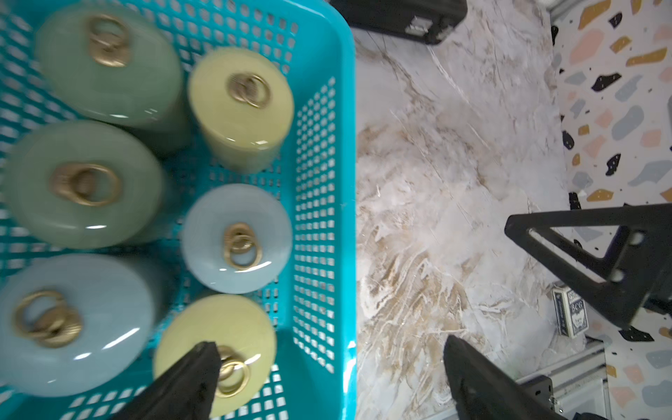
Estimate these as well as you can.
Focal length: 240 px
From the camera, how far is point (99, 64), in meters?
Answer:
Approx. 0.153 m
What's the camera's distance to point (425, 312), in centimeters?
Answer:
Approx. 34.8 cm
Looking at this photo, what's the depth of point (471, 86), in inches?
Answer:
Approx. 16.5 in
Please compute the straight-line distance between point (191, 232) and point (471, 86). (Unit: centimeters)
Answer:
Approx. 48.6 cm
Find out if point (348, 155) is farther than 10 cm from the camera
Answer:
Yes
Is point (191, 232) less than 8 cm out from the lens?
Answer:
No
